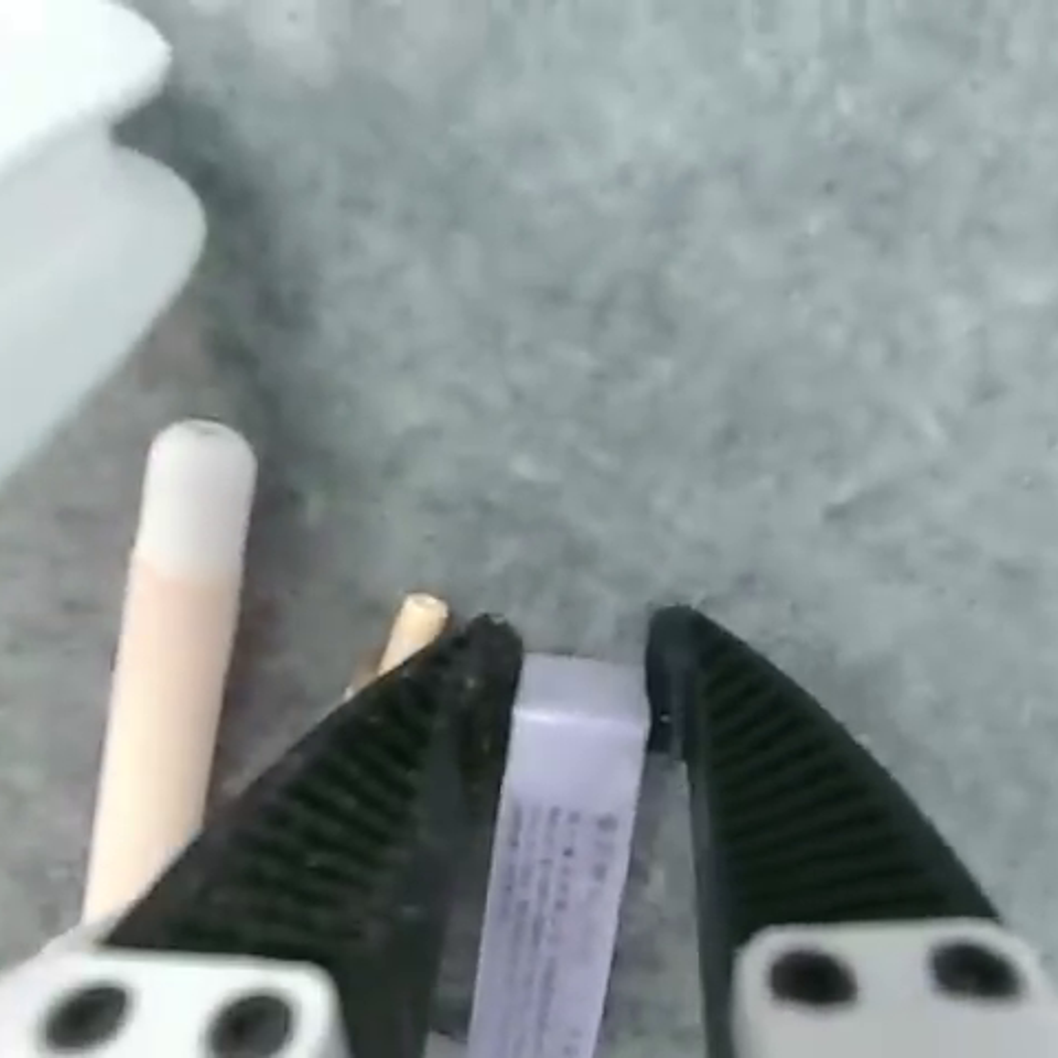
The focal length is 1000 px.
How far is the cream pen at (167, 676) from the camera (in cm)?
11.6
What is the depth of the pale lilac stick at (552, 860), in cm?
11.8
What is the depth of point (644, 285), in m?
0.114
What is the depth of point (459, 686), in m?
0.111
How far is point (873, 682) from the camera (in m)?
0.126
